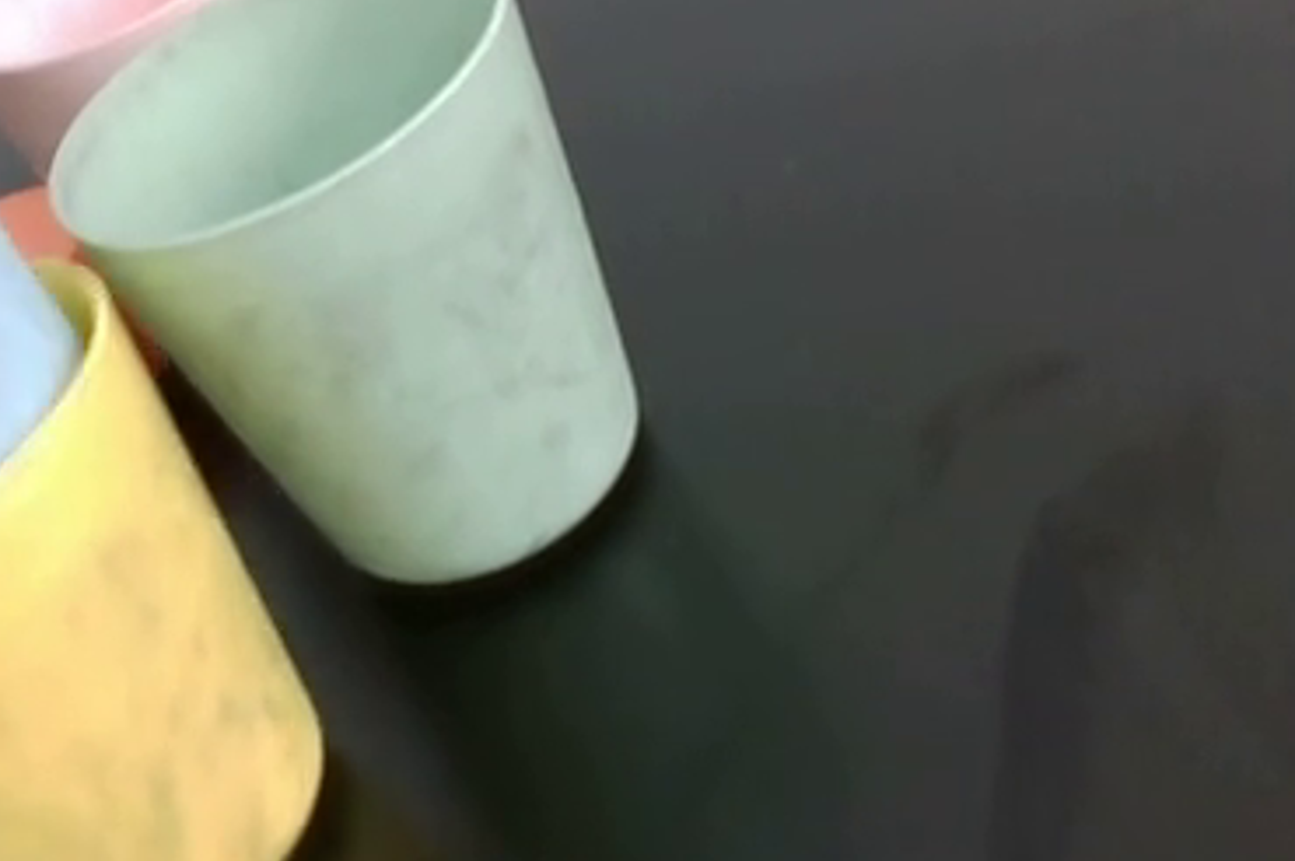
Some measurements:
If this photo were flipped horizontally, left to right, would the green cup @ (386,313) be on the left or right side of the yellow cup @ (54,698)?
left

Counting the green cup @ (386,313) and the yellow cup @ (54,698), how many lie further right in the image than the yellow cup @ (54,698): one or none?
one

